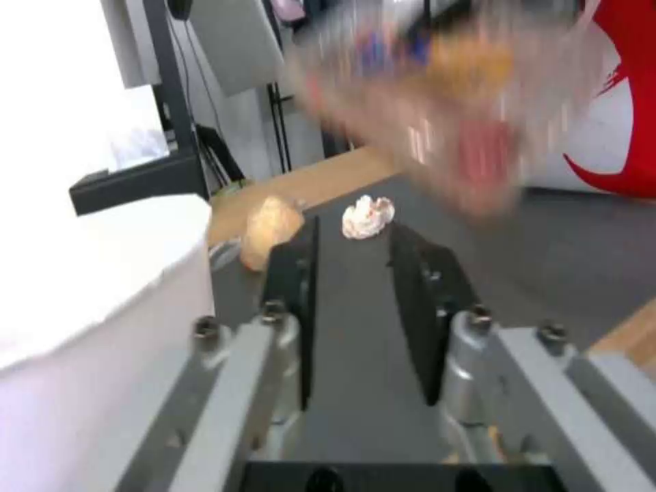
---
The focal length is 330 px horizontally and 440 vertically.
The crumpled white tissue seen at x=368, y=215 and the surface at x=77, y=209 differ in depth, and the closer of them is the crumpled white tissue seen at x=368, y=215.
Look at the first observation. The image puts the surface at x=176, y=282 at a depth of 8 inches.
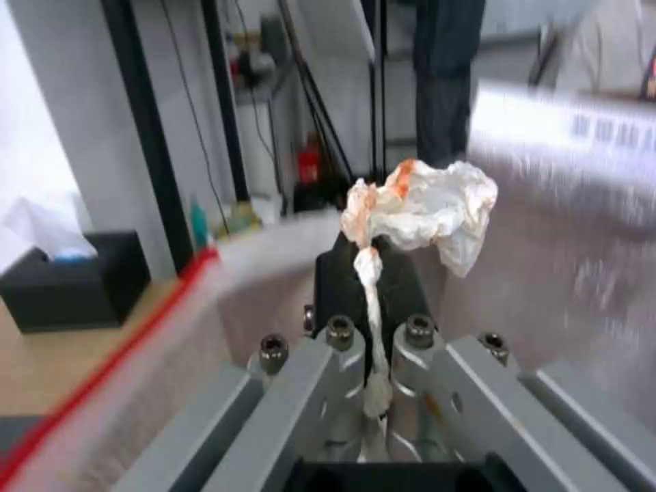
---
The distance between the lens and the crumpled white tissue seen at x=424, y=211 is 5 inches.
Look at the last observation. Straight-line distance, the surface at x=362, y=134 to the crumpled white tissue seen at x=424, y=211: 112 inches.
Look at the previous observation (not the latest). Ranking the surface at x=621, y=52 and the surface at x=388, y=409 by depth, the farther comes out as the surface at x=621, y=52.
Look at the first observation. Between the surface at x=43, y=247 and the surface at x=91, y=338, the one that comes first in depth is the surface at x=91, y=338.
